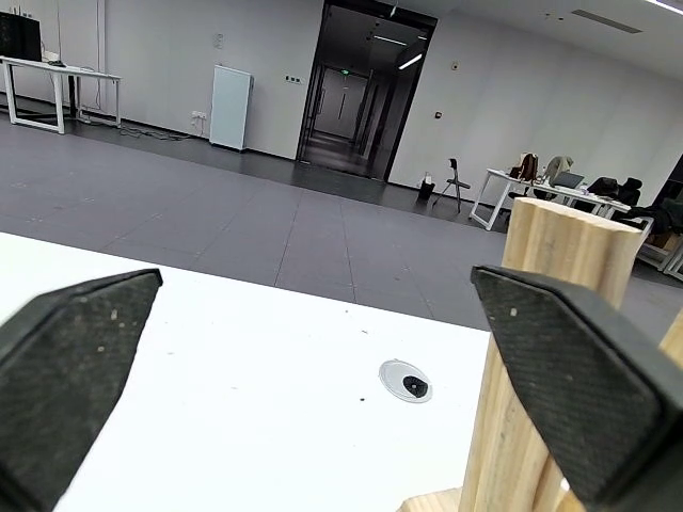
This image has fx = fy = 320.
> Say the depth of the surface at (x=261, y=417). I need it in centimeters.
approximately 28.5 cm
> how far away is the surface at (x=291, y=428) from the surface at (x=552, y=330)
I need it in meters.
approximately 0.266 m
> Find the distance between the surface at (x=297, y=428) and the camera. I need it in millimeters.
approximately 284 mm
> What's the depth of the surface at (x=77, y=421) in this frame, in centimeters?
approximately 6.5 cm
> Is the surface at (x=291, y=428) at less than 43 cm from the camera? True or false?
true
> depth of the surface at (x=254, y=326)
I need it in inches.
approximately 15.4 in
